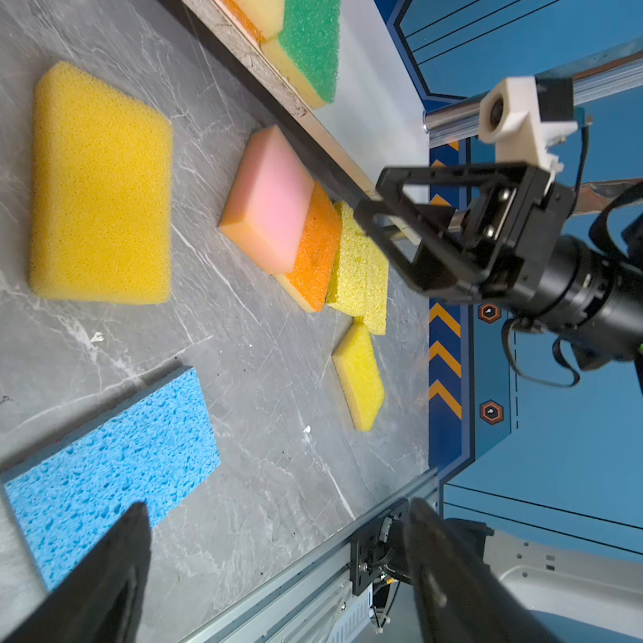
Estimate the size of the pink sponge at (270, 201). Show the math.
Real size ≈ 10.2 cm
Edge pixels: (251, 259), (290, 146)
Apparent size = sqrt((290 - 251)^2 + (259 - 146)^2) = 120 px
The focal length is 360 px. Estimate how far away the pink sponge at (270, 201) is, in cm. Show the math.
Depth = focal length * real size / apparent size = 360 * 10.2 / 120 = 30.6 cm
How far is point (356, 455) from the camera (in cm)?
48.4
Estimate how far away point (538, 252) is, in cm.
20.3
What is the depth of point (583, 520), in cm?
64.5
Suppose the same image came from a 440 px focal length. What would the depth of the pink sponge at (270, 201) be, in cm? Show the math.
Depth = focal length * real size / apparent size = 440 * 10.2 / 120 = 37.4 cm
